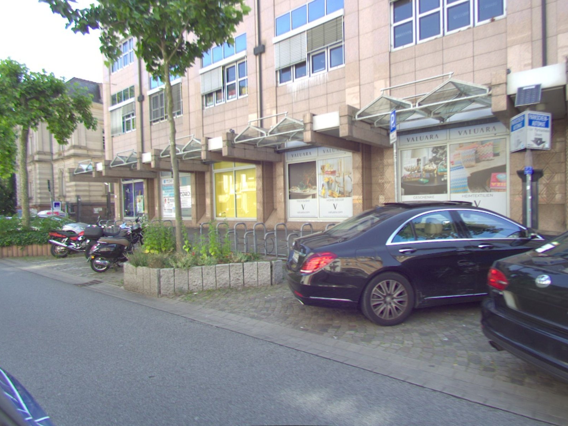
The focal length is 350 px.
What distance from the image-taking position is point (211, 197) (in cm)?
1989

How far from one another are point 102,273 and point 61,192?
1368 inches

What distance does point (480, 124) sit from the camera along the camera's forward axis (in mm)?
11057

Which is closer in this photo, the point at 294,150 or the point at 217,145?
the point at 217,145

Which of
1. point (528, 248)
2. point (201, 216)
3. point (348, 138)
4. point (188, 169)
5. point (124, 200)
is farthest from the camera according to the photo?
point (124, 200)

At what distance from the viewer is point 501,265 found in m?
3.12

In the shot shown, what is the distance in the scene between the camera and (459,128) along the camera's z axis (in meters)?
11.5

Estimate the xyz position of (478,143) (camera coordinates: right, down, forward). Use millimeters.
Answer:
(6238, -2173, 11149)

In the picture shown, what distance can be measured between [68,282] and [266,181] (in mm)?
10183

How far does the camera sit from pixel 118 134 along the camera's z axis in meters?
25.5

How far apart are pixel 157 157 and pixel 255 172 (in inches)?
190

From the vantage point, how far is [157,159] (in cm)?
1755

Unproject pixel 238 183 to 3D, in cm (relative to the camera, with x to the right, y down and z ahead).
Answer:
(-245, -156, 1939)

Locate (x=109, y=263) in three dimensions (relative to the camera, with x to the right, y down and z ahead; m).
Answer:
(-4.52, 1.29, 9.35)

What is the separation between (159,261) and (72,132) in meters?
12.0

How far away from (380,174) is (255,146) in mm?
5230

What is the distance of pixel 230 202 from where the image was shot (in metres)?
19.9

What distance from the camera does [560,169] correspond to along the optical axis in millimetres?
10257

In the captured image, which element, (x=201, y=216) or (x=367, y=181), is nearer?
(x=367, y=181)

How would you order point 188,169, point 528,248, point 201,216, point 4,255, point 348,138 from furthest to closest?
point 201,216 → point 188,169 → point 4,255 → point 348,138 → point 528,248

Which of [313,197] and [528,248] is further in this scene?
[313,197]

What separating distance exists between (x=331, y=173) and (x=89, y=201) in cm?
3060

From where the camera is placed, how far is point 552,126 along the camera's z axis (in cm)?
733
